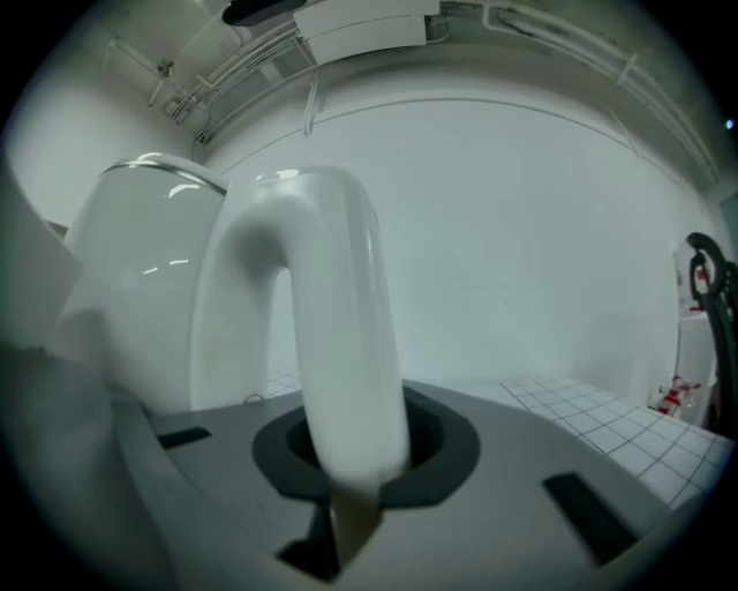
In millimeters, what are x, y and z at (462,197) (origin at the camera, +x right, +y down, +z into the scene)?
(321, -338, 529)

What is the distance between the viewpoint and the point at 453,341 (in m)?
0.495

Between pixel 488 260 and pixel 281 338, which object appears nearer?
pixel 488 260

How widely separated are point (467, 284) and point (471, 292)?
0.027 m

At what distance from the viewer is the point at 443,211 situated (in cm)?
54.2

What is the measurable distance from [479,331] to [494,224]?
1.181 ft

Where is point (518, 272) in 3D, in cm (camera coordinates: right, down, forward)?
(47.0, -6.6, 46.2)

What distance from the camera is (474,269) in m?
0.500

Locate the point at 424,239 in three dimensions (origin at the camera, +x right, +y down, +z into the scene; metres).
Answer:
(0.175, -0.179, 0.549)

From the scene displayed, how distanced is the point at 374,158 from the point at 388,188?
187 millimetres

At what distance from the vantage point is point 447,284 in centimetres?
51.7

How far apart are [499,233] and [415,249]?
0.966 feet

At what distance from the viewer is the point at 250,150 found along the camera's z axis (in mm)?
906

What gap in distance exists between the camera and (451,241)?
1.726 ft

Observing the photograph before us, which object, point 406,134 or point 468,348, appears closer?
point 468,348

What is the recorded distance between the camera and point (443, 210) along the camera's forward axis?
21.34 inches

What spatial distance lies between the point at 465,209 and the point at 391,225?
0.265 meters

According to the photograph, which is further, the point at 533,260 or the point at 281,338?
the point at 281,338

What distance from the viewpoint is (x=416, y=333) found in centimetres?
52.4

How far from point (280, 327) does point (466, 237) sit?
2.488ft

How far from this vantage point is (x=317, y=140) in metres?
0.738
